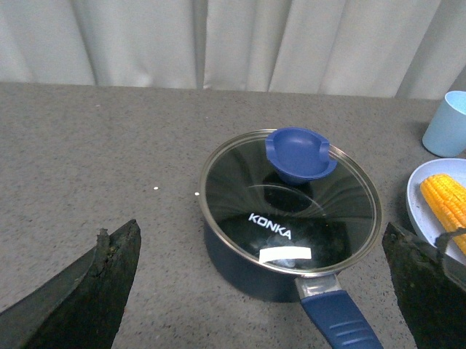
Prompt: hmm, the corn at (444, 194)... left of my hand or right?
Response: Right.

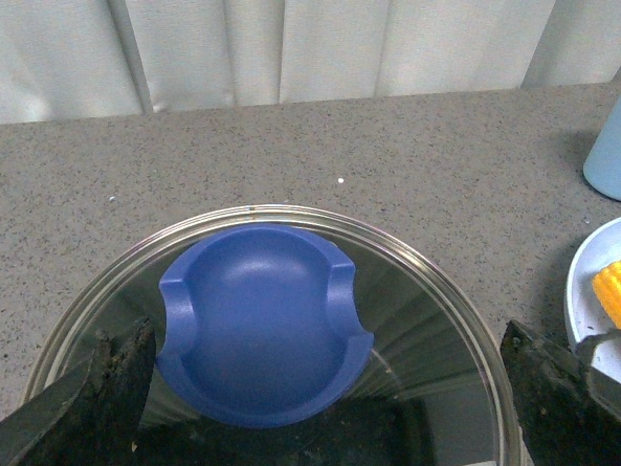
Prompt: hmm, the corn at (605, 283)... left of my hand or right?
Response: Right.

